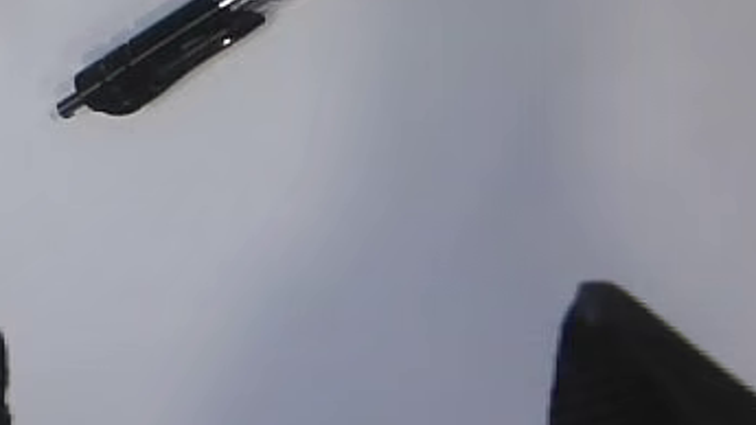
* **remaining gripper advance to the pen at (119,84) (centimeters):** 14.1
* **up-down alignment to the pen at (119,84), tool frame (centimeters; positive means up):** -3.4
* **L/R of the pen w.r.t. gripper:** left
